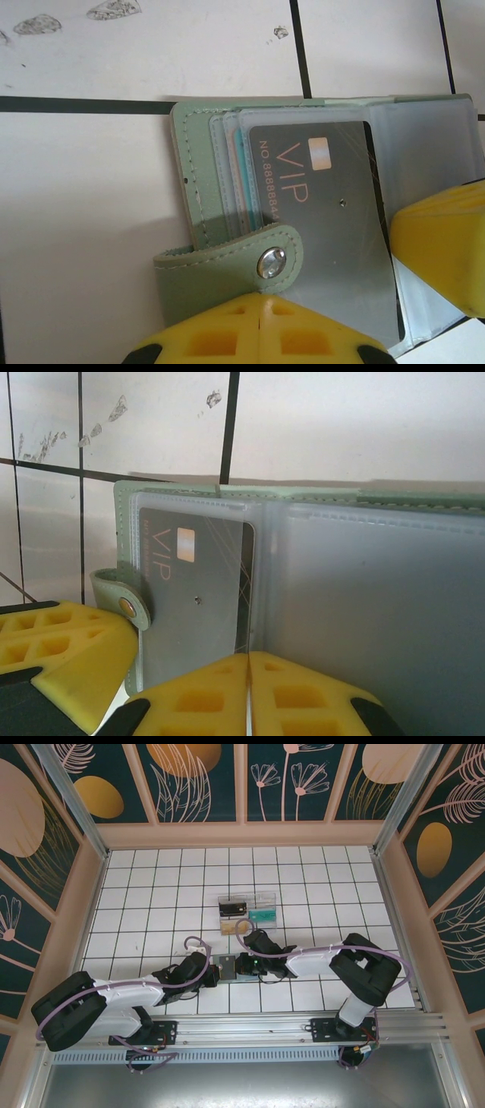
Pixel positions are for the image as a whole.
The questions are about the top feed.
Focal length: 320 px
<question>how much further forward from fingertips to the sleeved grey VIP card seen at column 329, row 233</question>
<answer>Still 2.2 centimeters.</answer>
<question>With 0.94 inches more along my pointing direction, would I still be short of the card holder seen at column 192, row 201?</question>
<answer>No</answer>
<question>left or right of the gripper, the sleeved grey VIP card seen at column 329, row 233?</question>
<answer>Right, judging by the image.</answer>
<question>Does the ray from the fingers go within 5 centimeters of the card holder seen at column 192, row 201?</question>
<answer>Yes</answer>
